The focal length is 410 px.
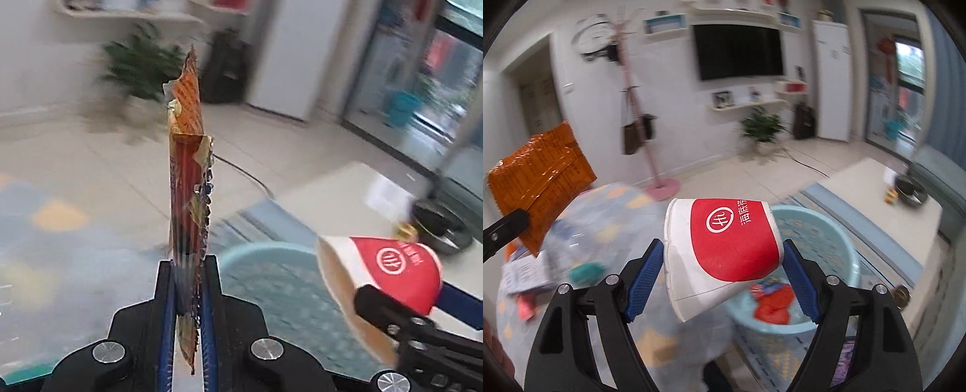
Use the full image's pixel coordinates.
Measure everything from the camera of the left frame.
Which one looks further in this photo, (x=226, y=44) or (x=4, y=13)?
(x=226, y=44)

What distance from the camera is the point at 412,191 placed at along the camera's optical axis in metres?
2.608

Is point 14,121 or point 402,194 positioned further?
point 14,121

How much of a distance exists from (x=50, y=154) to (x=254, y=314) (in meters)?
1.784

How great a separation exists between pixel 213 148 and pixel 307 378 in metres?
2.135

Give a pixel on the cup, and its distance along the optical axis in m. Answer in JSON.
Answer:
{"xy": [389, 269], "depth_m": 0.235}

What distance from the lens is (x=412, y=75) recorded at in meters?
4.017

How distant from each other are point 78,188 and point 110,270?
4.438 feet

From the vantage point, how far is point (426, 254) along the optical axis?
0.248 metres

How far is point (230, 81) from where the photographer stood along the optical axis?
2.702 m

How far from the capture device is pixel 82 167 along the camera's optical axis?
165.3cm

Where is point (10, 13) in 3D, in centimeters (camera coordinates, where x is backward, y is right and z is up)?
(-143.5, -99.1, 79.5)

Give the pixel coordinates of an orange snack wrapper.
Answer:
(189, 157)

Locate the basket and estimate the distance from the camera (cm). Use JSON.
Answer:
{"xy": [276, 289], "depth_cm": 56.9}

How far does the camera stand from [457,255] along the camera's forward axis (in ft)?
3.910

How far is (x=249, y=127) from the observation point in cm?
258.6

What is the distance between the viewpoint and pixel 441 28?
12.259ft

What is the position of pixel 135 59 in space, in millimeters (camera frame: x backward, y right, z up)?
(-1876, -514, 678)

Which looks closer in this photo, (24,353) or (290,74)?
(24,353)

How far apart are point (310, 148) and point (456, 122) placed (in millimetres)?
2218
